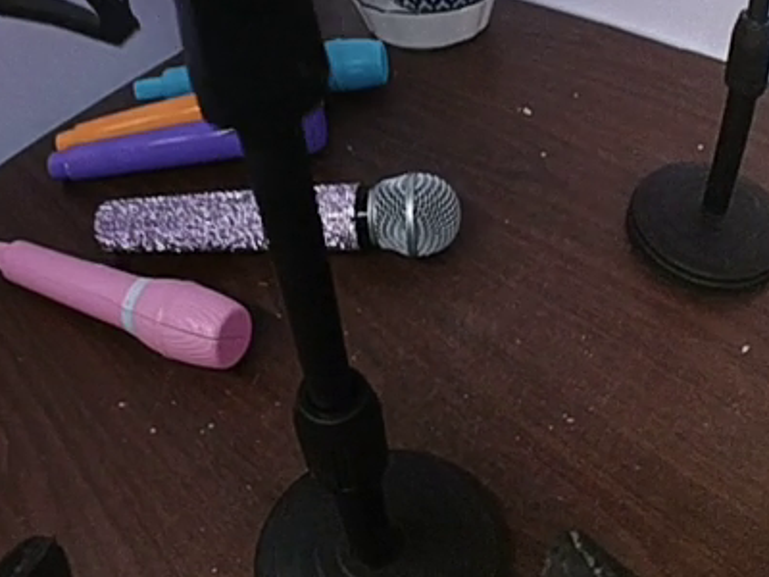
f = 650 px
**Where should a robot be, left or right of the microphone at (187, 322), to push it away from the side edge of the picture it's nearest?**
left

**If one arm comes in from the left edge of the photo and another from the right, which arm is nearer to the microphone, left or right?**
left

